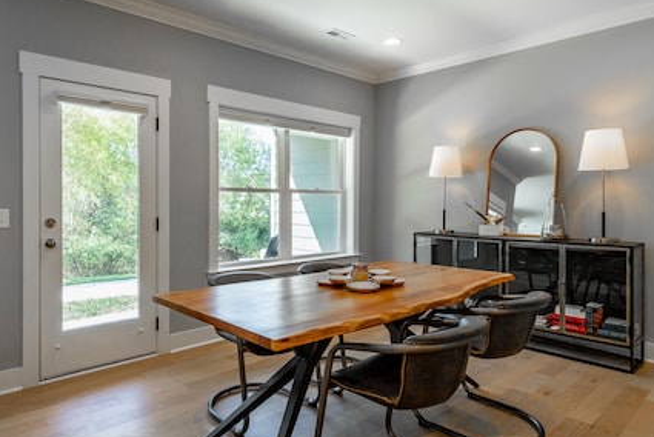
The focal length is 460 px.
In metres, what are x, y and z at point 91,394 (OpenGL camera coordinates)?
(-1.45, -1.08, -2.72)

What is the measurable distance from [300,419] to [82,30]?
287cm

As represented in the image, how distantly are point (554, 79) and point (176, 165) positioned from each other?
3.28 m

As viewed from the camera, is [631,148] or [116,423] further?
[631,148]

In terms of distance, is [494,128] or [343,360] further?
[494,128]

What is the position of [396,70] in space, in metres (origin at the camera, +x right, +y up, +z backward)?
(0.75, 1.66, -5.12)

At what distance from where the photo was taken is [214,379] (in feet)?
9.83

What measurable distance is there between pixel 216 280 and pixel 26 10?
2.10 metres

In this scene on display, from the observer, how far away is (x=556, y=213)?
3.96m

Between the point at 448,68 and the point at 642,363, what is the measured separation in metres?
3.05

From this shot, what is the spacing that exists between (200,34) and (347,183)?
2218mm

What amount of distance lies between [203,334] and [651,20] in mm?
4228

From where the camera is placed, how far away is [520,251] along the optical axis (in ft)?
13.1

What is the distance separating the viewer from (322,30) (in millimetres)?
3905

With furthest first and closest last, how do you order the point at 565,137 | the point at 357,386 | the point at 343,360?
the point at 565,137
the point at 343,360
the point at 357,386

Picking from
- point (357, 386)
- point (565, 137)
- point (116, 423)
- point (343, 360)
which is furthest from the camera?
point (565, 137)

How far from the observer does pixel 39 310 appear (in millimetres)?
2832

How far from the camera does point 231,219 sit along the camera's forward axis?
3995 millimetres

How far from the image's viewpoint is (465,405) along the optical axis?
2760mm

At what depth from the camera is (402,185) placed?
516 cm

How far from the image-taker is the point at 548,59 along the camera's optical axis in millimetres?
4082

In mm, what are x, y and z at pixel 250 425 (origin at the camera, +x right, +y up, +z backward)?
(-419, -1103, -2437)
